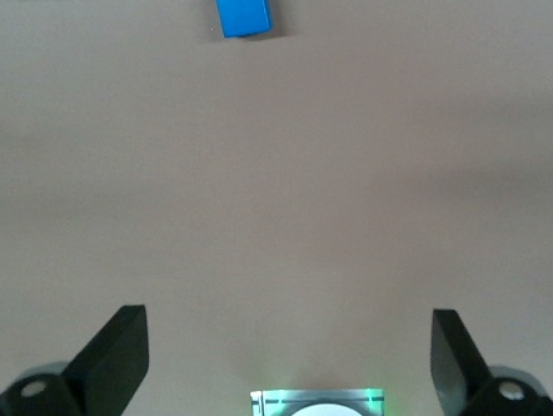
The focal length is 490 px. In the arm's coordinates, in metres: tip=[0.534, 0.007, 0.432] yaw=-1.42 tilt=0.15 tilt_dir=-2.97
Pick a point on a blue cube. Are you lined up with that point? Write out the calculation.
Blue cube: at (244, 13)
Going straight down, the gripper lands at: (313, 98)
Offset right in the picture ≈ -0.070 m
Offset up in the picture ≈ 0.101 m
Picture right, in the arm's axes = (cos(yaw), sin(yaw)) = (cos(-1.42), sin(-1.42)) = (0.150, -0.989)
Picture up, in the arm's axes = (-sin(yaw), cos(yaw)) = (0.989, 0.150)
Move = offset right * picture right + offset up * picture up = -0.070 * (0.150, -0.989) + 0.101 * (0.989, 0.150) = (0.089, 0.084) m
Target = tip + move = (0.534, 0.007) + (0.089, 0.084) = (0.623, 0.091) m
Length of the move = sqrt(0.089^2 + 0.084^2) = 0.122 m
Lined up (within 0.02 m)? 0.122 >= 0.02, so no
